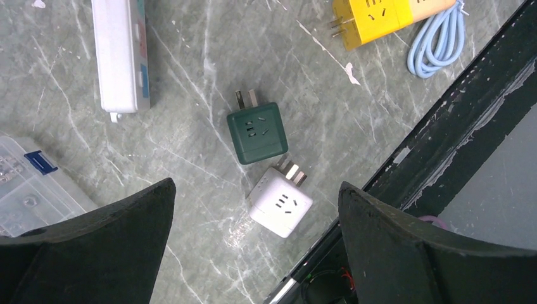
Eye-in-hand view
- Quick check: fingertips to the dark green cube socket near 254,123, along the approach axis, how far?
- 126 millimetres.
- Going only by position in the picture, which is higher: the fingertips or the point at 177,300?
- The fingertips.
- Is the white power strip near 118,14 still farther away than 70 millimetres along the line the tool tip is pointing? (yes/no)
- Yes.
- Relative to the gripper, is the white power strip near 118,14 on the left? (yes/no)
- Yes.
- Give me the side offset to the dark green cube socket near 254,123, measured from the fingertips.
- Left: 9 millimetres.
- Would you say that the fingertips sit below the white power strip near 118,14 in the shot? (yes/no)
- Yes.
